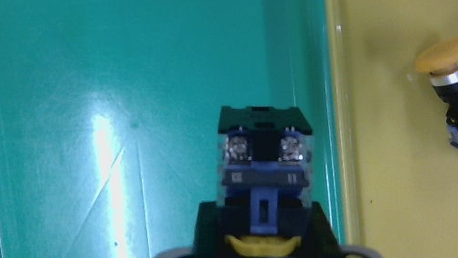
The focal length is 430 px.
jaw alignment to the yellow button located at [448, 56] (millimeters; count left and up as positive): -115, 59
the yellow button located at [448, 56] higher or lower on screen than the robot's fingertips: higher
